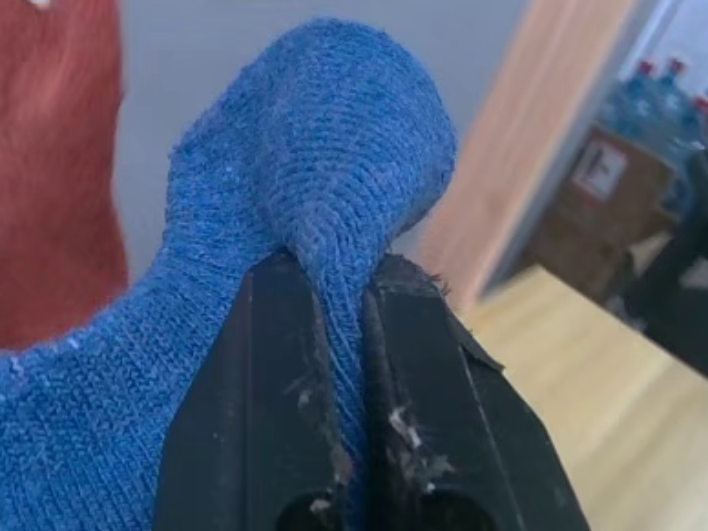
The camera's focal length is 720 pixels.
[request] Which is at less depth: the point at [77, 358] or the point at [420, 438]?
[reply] point at [420, 438]
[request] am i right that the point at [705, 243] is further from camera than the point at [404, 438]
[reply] yes
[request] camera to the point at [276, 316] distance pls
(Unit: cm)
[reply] 7.5
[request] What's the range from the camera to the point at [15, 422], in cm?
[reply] 8.4
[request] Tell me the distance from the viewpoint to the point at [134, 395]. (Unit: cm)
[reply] 9.1
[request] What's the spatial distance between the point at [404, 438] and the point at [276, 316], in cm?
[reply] 1.9
